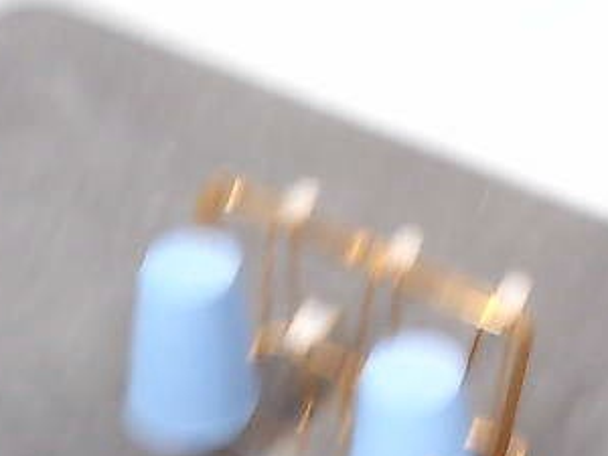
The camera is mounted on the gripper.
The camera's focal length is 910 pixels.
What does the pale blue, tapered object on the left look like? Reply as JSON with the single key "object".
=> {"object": "cup"}
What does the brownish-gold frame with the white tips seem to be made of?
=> It seems to be made of shiny, gold-coloured metal, though the blur makes it hard to be certain.
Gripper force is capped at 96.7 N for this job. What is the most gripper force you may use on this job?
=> You may use at most 96.7 N.
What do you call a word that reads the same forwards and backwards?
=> A palindrome
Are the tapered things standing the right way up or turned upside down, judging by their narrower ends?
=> They look upside down, with their narrower ends at the top.
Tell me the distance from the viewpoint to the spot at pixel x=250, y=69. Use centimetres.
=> Roughly 105.2 cm from the viewpoint.
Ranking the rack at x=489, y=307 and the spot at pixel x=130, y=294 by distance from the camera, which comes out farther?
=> Farther: the spot at pixel x=130, y=294
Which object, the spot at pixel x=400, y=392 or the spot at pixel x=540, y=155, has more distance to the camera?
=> the spot at pixel x=540, y=155
